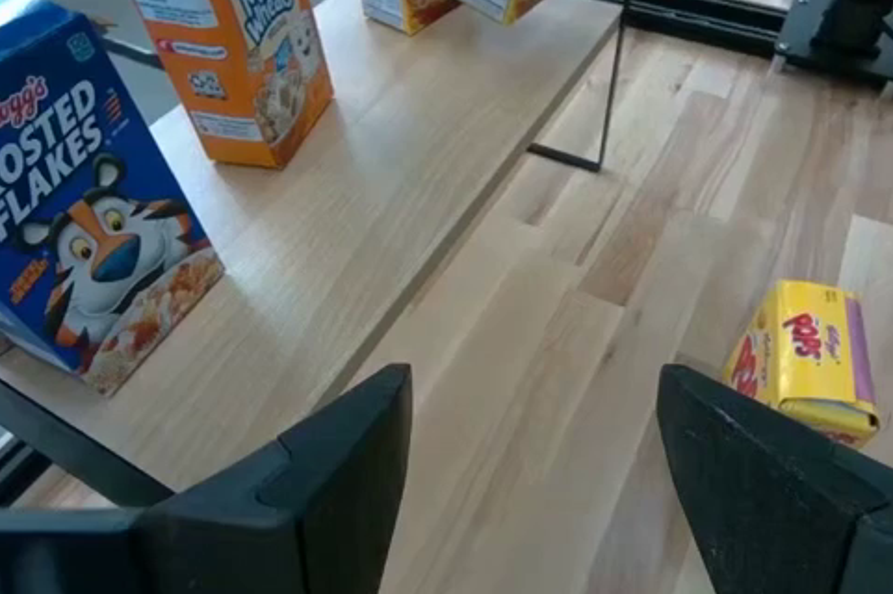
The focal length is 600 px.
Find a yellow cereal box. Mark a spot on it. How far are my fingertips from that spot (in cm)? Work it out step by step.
Where the fingertips would meet: at (544, 394), depth ≈ 11.0 cm
Yellow cereal box: at (795, 366), depth ≈ 26.0 cm
Ahead = object depth - fingertip depth = 26.0 - 11.0 = 15.0 cm
Right of the fingertips ≈ 12.3 cm
Down from the fingertips ≈ 1.5 cm
Straight-line distance = sqrt(ahead^2 + right^2 + down^2) = sqrt(15.0^2 + 12.3^2 + 1.5^2) = 19.5 cm
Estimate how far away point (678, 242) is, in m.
0.476
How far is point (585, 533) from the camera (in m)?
0.341
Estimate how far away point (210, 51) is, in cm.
26.0
